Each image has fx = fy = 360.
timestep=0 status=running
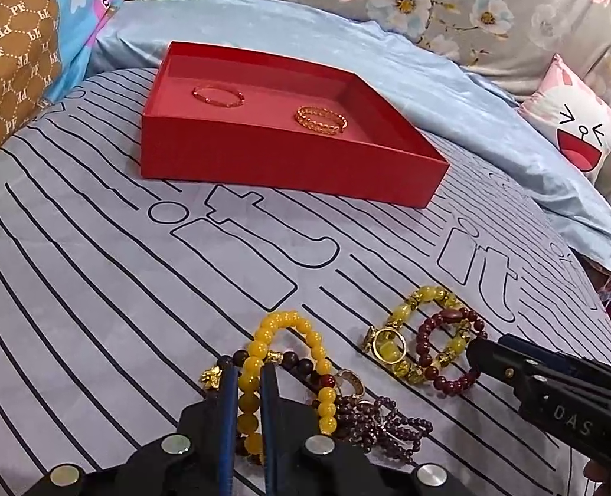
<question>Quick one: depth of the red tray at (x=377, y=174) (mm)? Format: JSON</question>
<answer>{"value_mm": 277}</answer>
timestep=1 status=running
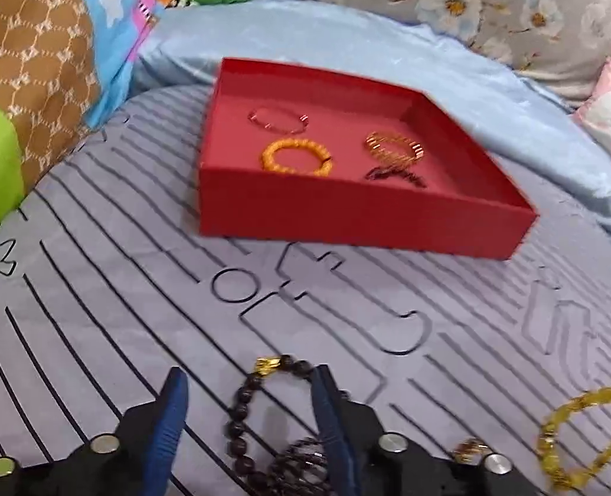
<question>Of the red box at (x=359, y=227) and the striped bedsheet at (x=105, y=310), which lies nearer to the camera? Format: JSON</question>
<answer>{"value": "striped bedsheet"}</answer>
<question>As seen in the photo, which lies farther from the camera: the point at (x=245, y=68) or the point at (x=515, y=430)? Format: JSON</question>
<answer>{"value": "point at (x=245, y=68)"}</answer>
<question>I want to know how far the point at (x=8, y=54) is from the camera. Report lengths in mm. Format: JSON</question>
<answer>{"value_mm": 180}</answer>
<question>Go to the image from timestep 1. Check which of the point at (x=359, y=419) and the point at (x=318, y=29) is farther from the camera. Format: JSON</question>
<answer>{"value": "point at (x=318, y=29)"}</answer>
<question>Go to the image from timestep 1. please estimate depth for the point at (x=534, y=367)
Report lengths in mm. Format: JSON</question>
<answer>{"value_mm": 194}</answer>
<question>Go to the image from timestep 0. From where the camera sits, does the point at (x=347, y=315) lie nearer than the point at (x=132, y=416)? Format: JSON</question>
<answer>{"value": false}</answer>
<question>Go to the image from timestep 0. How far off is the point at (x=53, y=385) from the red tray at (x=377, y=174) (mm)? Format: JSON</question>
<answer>{"value_mm": 254}</answer>
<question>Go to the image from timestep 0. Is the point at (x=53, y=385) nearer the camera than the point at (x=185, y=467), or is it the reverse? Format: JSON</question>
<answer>{"value": "point at (x=185, y=467)"}</answer>
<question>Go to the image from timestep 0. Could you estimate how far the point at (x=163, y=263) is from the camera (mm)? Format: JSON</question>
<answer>{"value_mm": 183}</answer>
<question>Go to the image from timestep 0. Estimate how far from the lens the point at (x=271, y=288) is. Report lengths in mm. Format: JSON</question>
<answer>{"value_mm": 196}</answer>
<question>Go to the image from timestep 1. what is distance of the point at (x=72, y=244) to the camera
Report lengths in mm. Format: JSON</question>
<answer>{"value_mm": 182}</answer>
